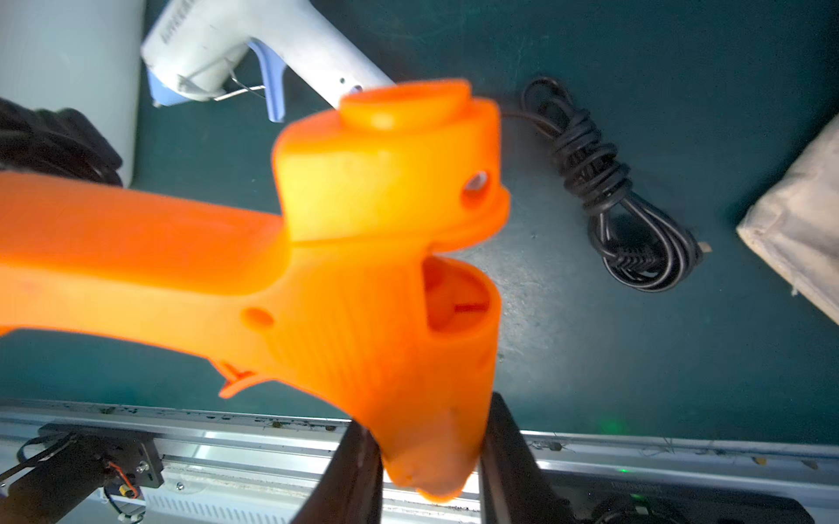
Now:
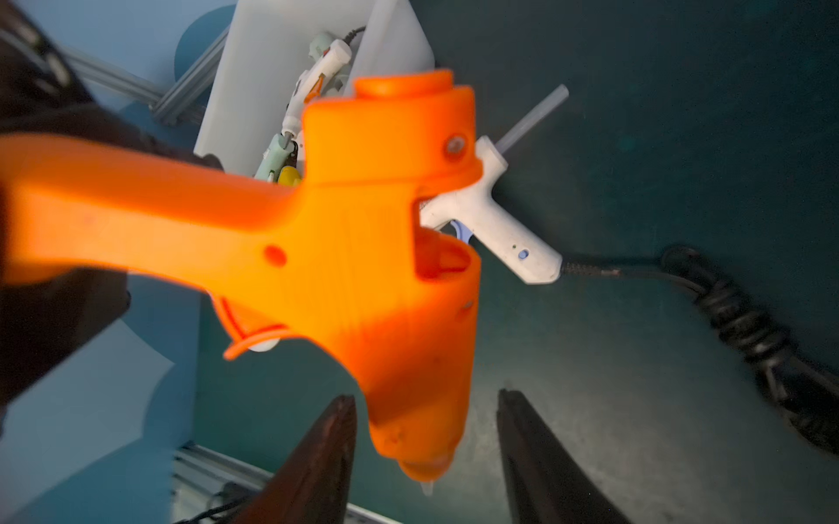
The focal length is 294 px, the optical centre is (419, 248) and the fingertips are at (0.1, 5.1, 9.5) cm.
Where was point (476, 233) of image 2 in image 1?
[289, 61]
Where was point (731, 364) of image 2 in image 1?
[569, 209]
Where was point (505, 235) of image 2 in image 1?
[328, 61]
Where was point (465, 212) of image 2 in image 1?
[265, 21]
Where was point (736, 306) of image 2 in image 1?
[588, 146]
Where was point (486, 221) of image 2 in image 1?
[299, 38]
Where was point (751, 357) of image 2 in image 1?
[589, 203]
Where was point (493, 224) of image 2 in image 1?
[309, 44]
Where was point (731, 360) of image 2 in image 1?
[570, 206]
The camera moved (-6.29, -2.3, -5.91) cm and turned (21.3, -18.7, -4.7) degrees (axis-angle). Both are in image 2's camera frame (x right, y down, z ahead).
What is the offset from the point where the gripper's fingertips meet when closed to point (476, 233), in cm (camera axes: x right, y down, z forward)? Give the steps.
In image 1: (289, 61)
Lens distortion: small
With the camera's turn undone = (289, 61) rotated by (-21.3, 18.7, 4.7) degrees = (411, 194)
Disparity in x = 411 - 476 = -65 px
Pixels from centre = 411 - 419 = -8 px
Depth = (focal length * move right - pixels from centre * move ahead) / disparity = (294 * (-6.29) - (-8) * (-5.91)) / (-65) = (-1849.26 - 47.28) / (-65) = -1896.54 / (-65) = 29.2 cm
Right of the camera: about 5.7 cm
Down from the camera: about -1.3 cm
Offset = (right, down, depth) - fingertips = (5.7, -1.3, 29.2) - (0.1, 5.1, 9.5) = (5.6, -6.4, 19.7) cm
Is that point where the fingertips would close? no
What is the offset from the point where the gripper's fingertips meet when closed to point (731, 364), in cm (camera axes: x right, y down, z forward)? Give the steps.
In image 1: (569, 209)
Lens distortion: small, but non-square pixels can throw off triangulation
Depth: about 20.4 cm
Right of the camera: about 21.7 cm
Down from the camera: about 7.6 cm
Offset = (right, down, depth) - fingertips = (21.7, 7.6, 20.4) - (0.1, 5.1, 9.5) = (21.6, 2.5, 10.9) cm
Is that point where the fingertips would close? no
